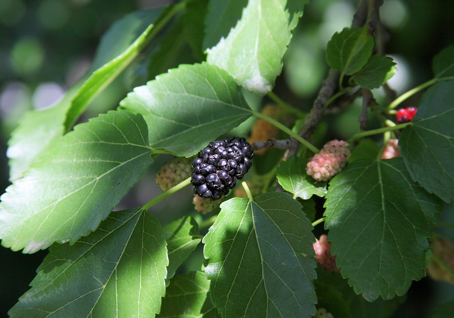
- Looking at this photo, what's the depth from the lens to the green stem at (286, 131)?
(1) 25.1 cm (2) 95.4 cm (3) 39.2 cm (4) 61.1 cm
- 1
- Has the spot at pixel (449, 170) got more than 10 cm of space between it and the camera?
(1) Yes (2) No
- 1
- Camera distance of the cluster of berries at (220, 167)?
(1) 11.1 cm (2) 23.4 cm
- 2
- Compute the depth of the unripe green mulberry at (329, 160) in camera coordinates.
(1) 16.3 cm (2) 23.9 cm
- 2
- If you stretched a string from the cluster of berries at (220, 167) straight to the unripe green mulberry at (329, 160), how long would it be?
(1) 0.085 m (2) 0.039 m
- 2
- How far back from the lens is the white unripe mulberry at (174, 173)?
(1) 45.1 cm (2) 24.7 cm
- 2
